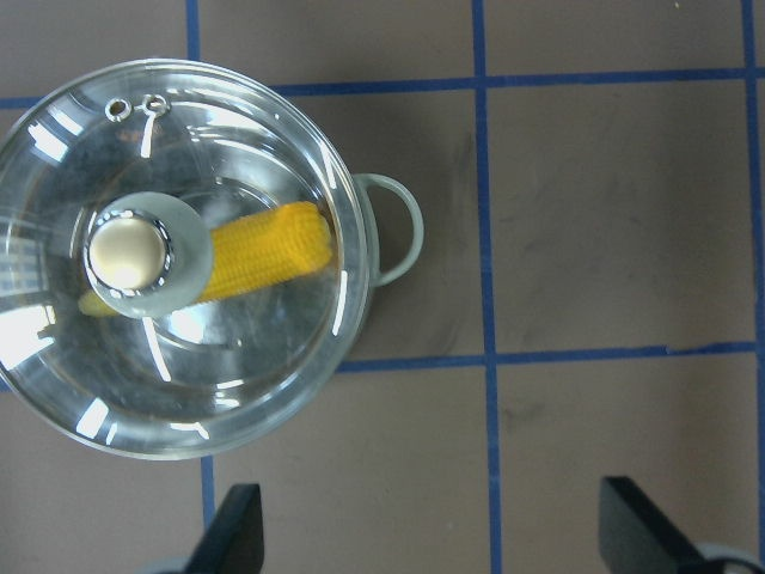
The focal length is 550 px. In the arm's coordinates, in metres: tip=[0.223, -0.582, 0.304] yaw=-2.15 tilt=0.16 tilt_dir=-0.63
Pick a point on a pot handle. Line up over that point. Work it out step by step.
Pot handle: pixel (402, 227)
Going straight down, the gripper lands at: (398, 380)
Gap right in the image ≈ 0.005 m
Gap up in the image ≈ 0.126 m
Image right, in the arm's axes = (cos(yaw), sin(yaw)) = (cos(-2.15), sin(-2.15)) = (-0.547, -0.837)
Image up, in the arm's axes = (-sin(yaw), cos(yaw)) = (0.837, -0.547)
Move = gap right × image right + gap up × image up = 0.005 × (-0.547, -0.837) + 0.126 × (0.837, -0.547) = (0.103, -0.073) m
Target = tip + move = (0.223, -0.582) + (0.103, -0.073) = (0.326, -0.655) m
Length of the move = √(0.103² + (-0.073)²) = 0.126 m
Already lined up (within 0.02 m)? 0.126 ≥ 0.02, so no
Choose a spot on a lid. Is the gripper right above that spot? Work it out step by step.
Lid: pixel (239, 383)
Going straight down, the gripper lands at: (398, 380)
Gap right in the image ≈ -0.117 m
Gap up in the image ≈ 0.006 m
Image right, in the arm's axes = (cos(yaw), sin(yaw)) = (cos(-2.15), sin(-2.15)) = (-0.547, -0.837)
Image up, in the arm's axes = (-sin(yaw), cos(yaw)) = (0.837, -0.547)
Move = gap right × image right + gap up × image up = -0.117 × (-0.547, -0.837) + 0.006 × (0.837, -0.547) = (0.069, 0.095) m
Target = tip + move = (0.223, -0.582) + (0.069, 0.095) = (0.292, -0.487) m
Length of the move = √(0.069² + 0.095²) = 0.117 m
Lined up (within 0.02 m)? 0.117 ≥ 0.02, so no
